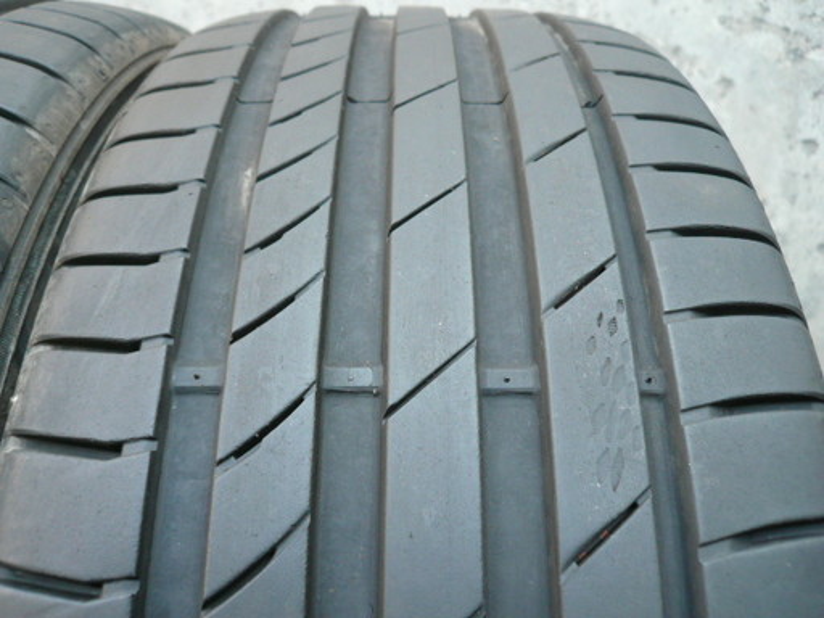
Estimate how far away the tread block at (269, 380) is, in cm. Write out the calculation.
Edges: (320, 279), (218, 458)
Real span: about 5.0 cm
Apparent span = sqrt((320 - 218)^2 + (458 - 279)^2) = 206 px
Focal length: about 670 px
Depth = focal length * real span / apparent span = 670 * 5.0 / 206 = 16.3 cm
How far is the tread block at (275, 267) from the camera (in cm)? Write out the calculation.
Edges: (326, 203), (233, 331)
Real span: about 4.2 cm
Apparent span = sqrt((326 - 233)^2 + (331 - 203)^2) = 158 px
Depth = focal length * real span / apparent span = 670 * 4.2 / 158 = 17.8 cm
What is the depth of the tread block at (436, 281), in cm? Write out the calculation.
Edges: (464, 185), (389, 404)
Real span: about 6.0 cm
Apparent span = sqrt((464 - 389)^2 + (404 - 185)^2) = 231 px
Depth = focal length * real span / apparent span = 670 * 6.0 / 231 = 17.4 cm
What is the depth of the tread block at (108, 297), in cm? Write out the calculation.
Edges: (39, 311), (177, 294)
Real span: about 3.6 cm
Apparent span = sqrt((177 - 39)^2 + (311 - 294)^2) = 139 px
Depth = focal length * real span / apparent span = 670 * 3.6 / 139 = 17.4 cm
